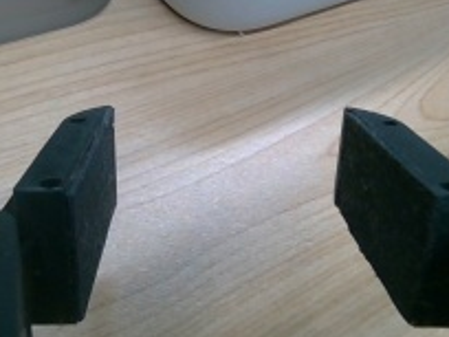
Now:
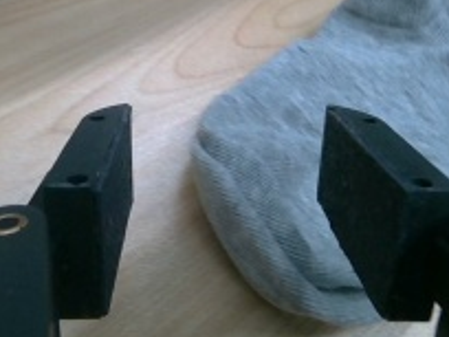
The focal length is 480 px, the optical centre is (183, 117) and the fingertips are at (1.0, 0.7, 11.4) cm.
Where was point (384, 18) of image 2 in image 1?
out of view
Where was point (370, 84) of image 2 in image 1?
out of view
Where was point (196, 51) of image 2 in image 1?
[436, 96]
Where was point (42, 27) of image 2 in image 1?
[301, 61]
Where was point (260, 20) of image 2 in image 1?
out of view
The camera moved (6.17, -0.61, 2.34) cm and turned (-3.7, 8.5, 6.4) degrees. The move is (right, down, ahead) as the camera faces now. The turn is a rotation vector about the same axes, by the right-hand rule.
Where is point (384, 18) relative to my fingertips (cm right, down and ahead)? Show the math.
Match in image 1: out of view, so can't triangulate
Depth by eye ≈ 17.5 cm
Right of the camera = (x - centre x) · depth / focal length = (384 - 183) · 17.5 / 480 = 7.3 cm
Down from the camera = (y - centre y) · depth / focal length = (18 - 117) · 17.5 / 480 = -3.6 cm
From the fingertips = (right, down, depth) - fingertips = (7.3, -3.6, 17.5) - (1.0, 0.7, 11.4) = (6.3, -4.3, 6.1) cm
If I closed now, would that point be between the fingertips? no
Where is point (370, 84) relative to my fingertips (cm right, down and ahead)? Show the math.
Match in image 1: out of view, so can't triangulate
Depth by eye ≈ 16.1 cm
Right of the camera = (x - centre x) · depth / focal length = (370 - 183) · 16.1 / 480 = 6.3 cm
Down from the camera = (y - centre y) · depth / focal length = (84 - 117) · 16.1 / 480 = -1.1 cm
From the fingertips = (right, down, depth) - fingertips = (6.3, -1.1, 16.1) - (1.0, 0.7, 11.4) = (5.3, -1.8, 4.7) cm
If I closed now, would that point be between the fingertips? no
